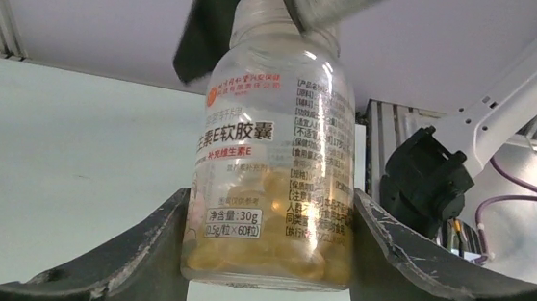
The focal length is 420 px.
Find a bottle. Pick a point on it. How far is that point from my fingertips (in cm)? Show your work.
Where the fingertips would meet: at (273, 199), depth ≈ 14.9 cm
Bottle: at (268, 233), depth ≈ 10.5 cm
Ahead = object depth - fingertip depth = 10.5 - 14.9 = -4.4 cm
Right of the fingertips ≈ -0.1 cm
Down from the fingertips ≈ 0.3 cm
Total distance = sqrt(ahead^2 + right^2 + down^2) = sqrt((-4.4)^2 + (-0.1)^2 + 0.3^2) = 4.4 cm
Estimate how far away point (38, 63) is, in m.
0.816
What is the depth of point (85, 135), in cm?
63.6
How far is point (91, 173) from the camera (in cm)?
57.6
